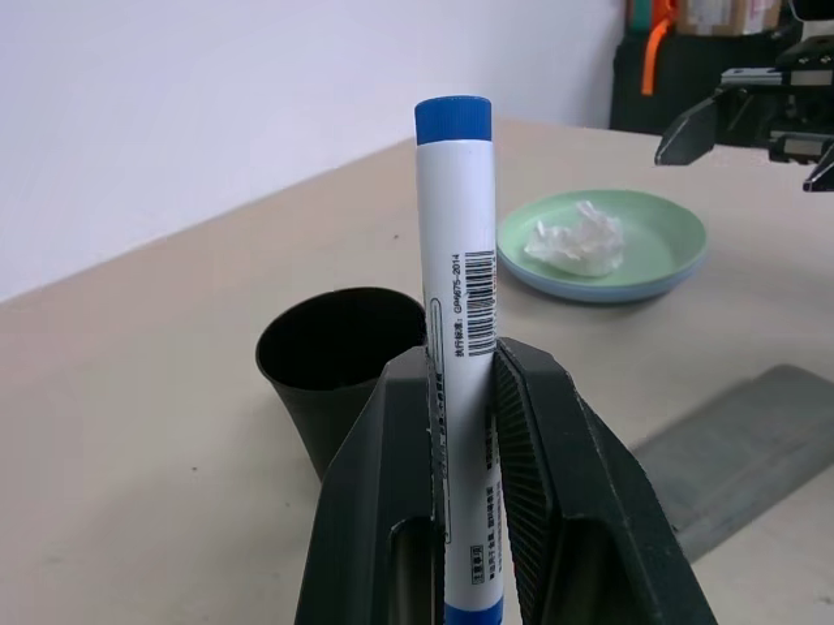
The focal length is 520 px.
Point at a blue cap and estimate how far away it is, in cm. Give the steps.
Position in the image: (452, 117)
Opposite edges: (416, 122), (490, 116)
Span in the image = √((490 - 416)² + (122 - 116)²) = 74 px
True span ≈ 1.3 cm
Depth = focal length · true span / span in the image = 520 · 1.3 / 74 = 9.1 cm
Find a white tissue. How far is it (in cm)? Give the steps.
Position in the image: (589, 248)
Opposite edges: (566, 272), (593, 207)
Span in the image = √((593 - 566)² + (272 - 207)²) = 70 px
True span ≈ 6.5 cm
Depth = focal length · true span / span in the image = 520 · 6.5 / 70 = 48.3 cm
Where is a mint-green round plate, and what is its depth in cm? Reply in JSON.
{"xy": [665, 235], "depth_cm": 48.4}
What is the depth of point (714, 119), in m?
0.30
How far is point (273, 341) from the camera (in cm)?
28.4
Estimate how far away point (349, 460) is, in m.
0.07
